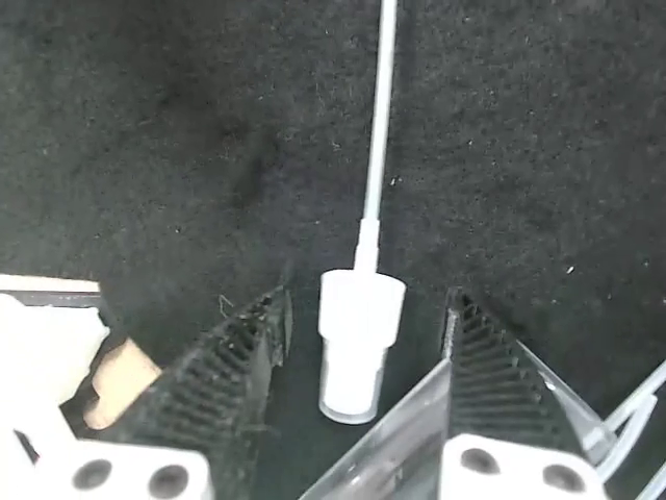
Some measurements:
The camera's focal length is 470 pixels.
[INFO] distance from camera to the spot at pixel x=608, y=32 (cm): 13.2
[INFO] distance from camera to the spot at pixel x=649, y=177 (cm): 13.4
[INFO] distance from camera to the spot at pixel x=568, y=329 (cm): 14.1
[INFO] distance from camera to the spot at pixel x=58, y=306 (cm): 15.3
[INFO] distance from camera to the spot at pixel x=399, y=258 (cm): 14.5
